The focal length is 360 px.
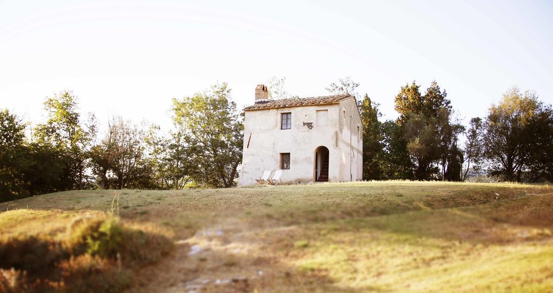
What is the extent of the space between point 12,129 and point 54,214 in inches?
500

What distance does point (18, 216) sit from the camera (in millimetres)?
11602

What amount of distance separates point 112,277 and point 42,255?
136cm

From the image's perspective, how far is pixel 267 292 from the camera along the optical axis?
5.48 metres

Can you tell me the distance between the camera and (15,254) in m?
6.35

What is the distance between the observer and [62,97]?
29.1m

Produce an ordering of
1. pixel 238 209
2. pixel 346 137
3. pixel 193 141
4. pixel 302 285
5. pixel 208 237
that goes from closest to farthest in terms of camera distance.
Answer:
pixel 302 285 < pixel 208 237 < pixel 238 209 < pixel 346 137 < pixel 193 141

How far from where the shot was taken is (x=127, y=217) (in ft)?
25.8

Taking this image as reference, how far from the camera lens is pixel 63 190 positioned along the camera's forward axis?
25156 millimetres

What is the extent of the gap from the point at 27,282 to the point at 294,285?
448 centimetres

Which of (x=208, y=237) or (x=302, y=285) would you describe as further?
(x=208, y=237)

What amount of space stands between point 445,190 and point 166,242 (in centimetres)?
1088

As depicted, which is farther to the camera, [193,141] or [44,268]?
[193,141]

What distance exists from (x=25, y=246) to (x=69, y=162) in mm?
22222

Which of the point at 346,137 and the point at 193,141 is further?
the point at 193,141

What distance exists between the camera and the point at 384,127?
3700 centimetres

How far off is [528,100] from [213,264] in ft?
114

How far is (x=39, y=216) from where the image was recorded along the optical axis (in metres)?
11.0

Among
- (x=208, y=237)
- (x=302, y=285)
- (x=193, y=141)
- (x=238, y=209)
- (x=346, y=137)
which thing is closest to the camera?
(x=302, y=285)

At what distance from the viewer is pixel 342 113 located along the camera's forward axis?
2484 centimetres

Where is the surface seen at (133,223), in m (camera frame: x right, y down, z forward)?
(-2.79, 1.50, 7.00)

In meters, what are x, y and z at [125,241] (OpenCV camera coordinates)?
(-2.73, 1.71, 6.48)

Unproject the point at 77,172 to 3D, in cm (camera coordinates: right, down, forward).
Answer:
(-1501, 196, 2716)
